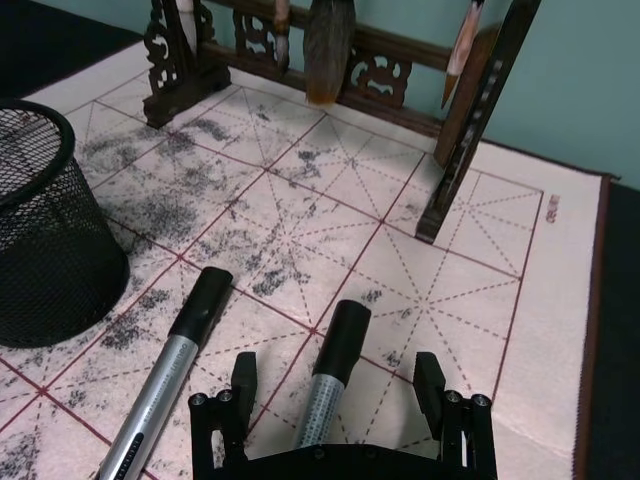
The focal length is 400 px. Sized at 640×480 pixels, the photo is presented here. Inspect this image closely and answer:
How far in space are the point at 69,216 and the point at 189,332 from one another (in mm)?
80

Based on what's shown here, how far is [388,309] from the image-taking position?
23.8 centimetres

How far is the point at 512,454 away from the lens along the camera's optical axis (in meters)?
0.187

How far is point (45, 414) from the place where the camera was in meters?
0.189

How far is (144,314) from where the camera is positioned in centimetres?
22.7

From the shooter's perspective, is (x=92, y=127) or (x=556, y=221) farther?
(x=92, y=127)

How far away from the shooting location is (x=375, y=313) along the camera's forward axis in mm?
236

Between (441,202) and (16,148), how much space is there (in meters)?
0.248

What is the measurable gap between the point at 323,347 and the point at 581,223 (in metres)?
0.222

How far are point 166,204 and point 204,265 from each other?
65 millimetres

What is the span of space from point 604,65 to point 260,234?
28.6 cm

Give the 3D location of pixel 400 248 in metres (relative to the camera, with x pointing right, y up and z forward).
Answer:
(0.056, -0.006, 0.269)

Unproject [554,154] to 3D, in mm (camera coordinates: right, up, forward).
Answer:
(212, 77, 350)

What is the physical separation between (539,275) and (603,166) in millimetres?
155

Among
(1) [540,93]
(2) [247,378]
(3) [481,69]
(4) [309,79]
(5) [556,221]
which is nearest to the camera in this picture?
(2) [247,378]

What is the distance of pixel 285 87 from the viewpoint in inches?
15.67

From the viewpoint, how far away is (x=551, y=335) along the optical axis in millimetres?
229

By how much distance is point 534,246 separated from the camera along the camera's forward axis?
0.901ft

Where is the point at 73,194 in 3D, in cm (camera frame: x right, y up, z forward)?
(-11.4, 2.1, 18.3)

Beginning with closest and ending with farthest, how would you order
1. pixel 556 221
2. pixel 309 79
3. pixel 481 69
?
pixel 481 69, pixel 309 79, pixel 556 221

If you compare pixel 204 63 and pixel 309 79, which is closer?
pixel 309 79

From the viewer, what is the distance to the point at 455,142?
0.809 ft
